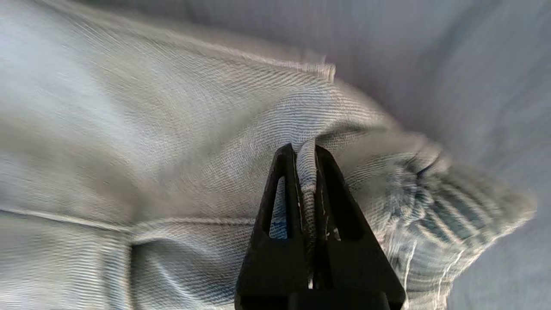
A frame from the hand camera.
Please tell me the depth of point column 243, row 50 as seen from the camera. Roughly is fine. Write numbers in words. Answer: thirteen centimetres
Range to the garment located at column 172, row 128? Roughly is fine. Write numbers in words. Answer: thirteen centimetres
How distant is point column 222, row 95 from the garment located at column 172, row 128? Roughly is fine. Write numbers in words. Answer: three centimetres
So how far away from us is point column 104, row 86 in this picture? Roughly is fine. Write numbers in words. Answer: thirteen centimetres
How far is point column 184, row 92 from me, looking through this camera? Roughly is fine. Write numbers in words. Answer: thirteen centimetres
